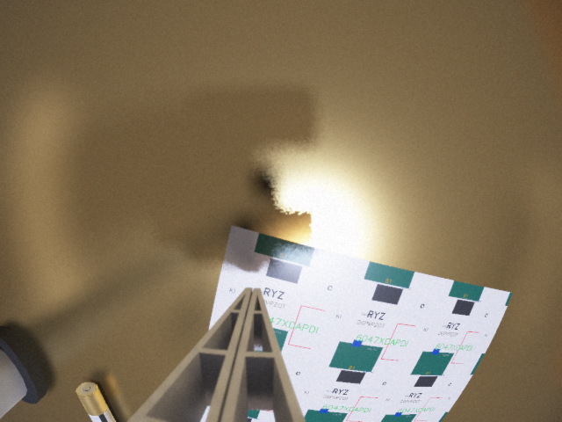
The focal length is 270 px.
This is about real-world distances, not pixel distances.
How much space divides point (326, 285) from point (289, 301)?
0.074ft

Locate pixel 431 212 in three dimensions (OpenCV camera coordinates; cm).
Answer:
(8.8, 0.1, 14.3)

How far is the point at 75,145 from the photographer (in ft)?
0.461

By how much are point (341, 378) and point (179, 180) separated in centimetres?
16.0

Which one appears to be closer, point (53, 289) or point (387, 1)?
point (387, 1)

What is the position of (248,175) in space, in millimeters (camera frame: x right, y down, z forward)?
(-17, -19, 142)

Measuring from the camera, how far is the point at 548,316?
0.152m

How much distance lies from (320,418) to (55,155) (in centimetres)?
26.7

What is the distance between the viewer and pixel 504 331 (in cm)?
15.2

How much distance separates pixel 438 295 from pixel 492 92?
0.465ft

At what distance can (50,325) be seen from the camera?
6.12 inches

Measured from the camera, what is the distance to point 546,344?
15.5 cm

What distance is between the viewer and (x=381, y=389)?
156 millimetres

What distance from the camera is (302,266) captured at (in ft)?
0.481

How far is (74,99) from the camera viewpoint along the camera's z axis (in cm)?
13.7
